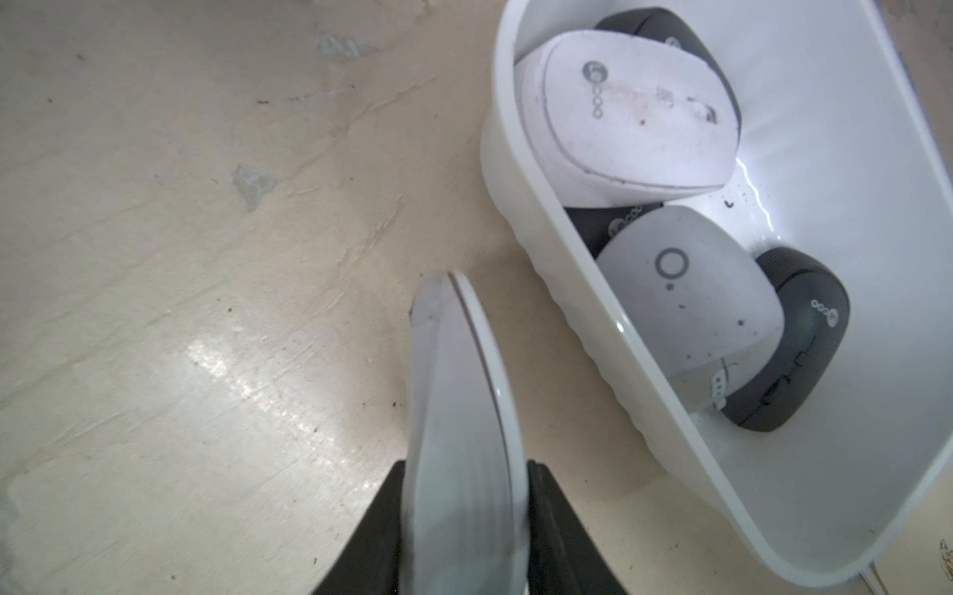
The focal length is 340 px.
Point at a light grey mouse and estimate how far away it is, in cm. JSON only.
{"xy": [691, 288], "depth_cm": 12.3}
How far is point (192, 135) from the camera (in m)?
0.138
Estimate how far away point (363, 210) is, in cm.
15.4
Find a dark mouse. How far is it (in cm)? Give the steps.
Position in the image: (804, 350)
Edges: (768, 431), (811, 258)
Apparent span = √((811 − 768)² + (431 − 258)²) = 178 px
Actual span ≈ 9.2 cm
Distance from the camera = focal length × actual span ÷ apparent span = 340 × 9.2 ÷ 178 = 17.6 cm
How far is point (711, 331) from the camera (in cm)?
12.4
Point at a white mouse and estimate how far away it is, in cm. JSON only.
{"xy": [624, 113], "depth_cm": 11.6}
